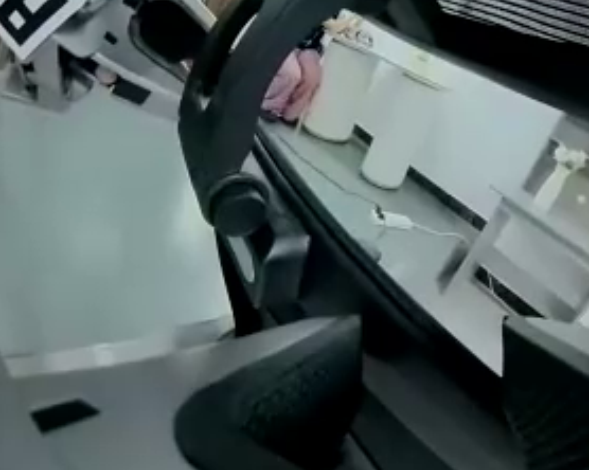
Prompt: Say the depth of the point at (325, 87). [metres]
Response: 2.2

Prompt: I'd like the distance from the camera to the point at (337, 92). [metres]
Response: 2.2

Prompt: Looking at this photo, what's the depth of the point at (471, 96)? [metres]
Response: 1.7

